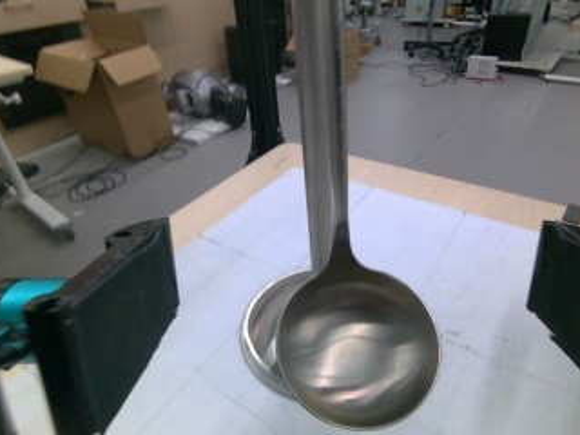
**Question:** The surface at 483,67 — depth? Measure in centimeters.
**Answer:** about 290.3 centimeters

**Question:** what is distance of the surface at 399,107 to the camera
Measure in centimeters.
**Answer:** about 255.0 centimeters

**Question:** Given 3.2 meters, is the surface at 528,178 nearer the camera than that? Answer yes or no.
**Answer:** yes

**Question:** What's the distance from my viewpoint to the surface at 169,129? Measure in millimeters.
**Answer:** about 2262 millimeters

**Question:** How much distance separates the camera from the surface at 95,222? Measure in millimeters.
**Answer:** about 1690 millimeters

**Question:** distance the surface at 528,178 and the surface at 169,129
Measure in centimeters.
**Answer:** about 186.9 centimeters

